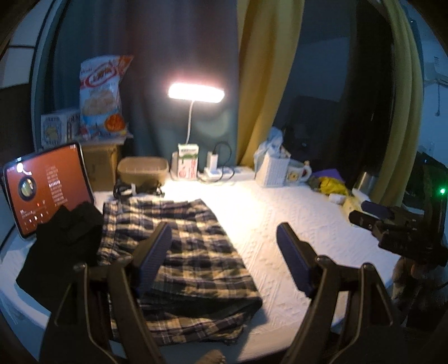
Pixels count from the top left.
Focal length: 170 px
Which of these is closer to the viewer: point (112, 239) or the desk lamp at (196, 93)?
Point (112, 239)
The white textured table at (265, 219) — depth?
17.8 in
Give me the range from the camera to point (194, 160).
21.9 in
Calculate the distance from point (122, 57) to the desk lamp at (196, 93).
12.8 in
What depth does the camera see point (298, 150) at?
43.6 in
